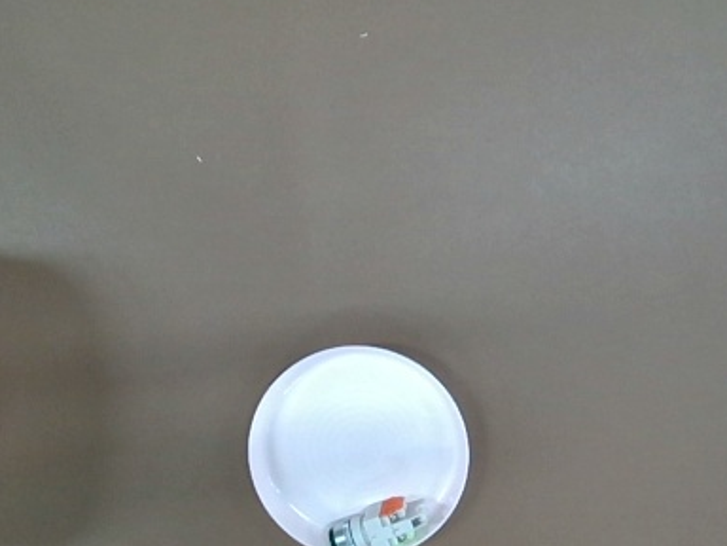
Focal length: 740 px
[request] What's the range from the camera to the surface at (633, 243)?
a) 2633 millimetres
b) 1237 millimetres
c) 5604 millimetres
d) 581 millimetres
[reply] d
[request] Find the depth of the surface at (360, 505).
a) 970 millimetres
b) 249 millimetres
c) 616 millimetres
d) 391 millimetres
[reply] c
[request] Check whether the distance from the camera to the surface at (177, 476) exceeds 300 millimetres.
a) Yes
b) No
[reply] a
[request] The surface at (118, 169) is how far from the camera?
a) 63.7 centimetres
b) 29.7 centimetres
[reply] a
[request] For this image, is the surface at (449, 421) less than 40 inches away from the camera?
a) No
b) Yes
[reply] b
